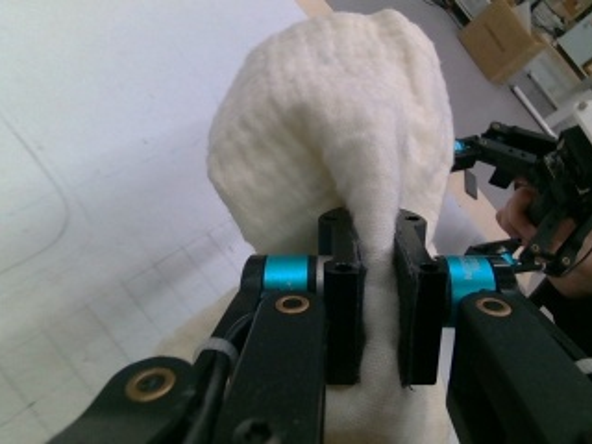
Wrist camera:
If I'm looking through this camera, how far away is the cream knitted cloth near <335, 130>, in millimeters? Approximately 96 millimeters.
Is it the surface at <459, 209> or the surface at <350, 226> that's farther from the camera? I'd go with the surface at <459, 209>.
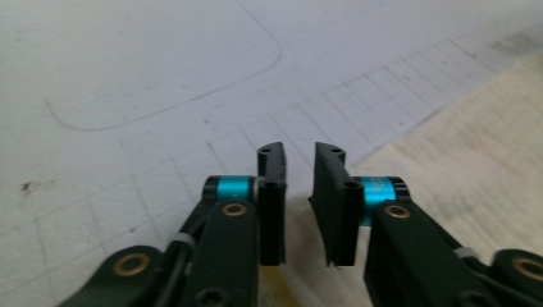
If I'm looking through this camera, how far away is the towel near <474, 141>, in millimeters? Approximately 169 millimeters.
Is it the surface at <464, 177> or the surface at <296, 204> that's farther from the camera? I'd go with the surface at <464, 177>.
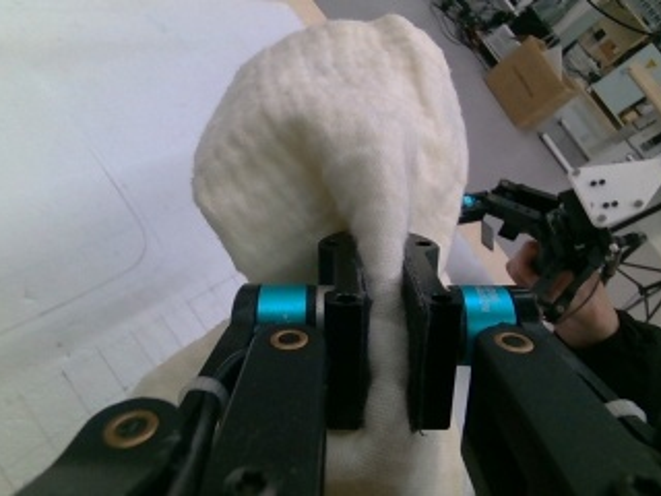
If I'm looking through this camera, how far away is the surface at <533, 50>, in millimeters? Approximately 2587 millimeters.
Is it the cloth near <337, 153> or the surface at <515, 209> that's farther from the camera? I'd go with the surface at <515, 209>.
